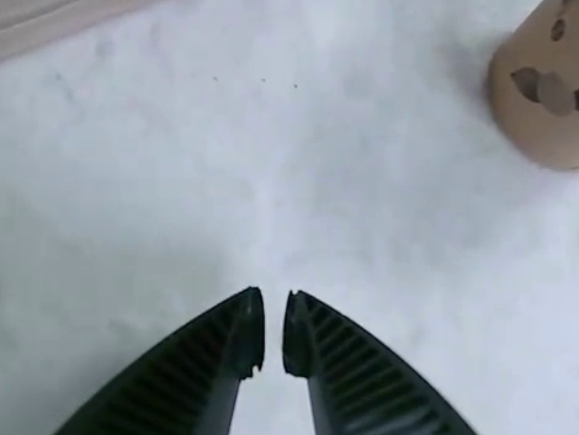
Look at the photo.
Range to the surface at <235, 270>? 16.9 centimeters.
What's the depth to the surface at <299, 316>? Looks like 12.3 centimeters.
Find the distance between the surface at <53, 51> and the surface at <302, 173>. 8.3 centimeters or so.
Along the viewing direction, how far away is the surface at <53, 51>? Looks like 16.7 centimeters.
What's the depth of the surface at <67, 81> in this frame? 16.7 centimeters from the camera.
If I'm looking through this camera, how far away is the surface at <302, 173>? I'd say 18.2 centimeters.
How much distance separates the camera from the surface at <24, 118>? Roughly 16.2 centimeters from the viewpoint.
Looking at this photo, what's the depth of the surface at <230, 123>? Depth: 17.9 centimeters.
